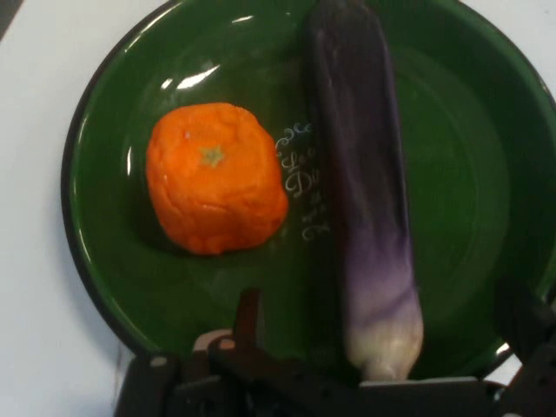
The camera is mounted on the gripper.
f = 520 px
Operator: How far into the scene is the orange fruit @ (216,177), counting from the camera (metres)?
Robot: 0.20 metres
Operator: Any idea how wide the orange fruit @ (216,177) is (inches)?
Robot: 2 inches
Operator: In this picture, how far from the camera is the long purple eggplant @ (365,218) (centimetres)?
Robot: 21 centimetres
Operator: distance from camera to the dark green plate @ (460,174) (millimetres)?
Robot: 253 millimetres
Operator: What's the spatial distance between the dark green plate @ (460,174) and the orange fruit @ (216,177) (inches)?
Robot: 5 inches
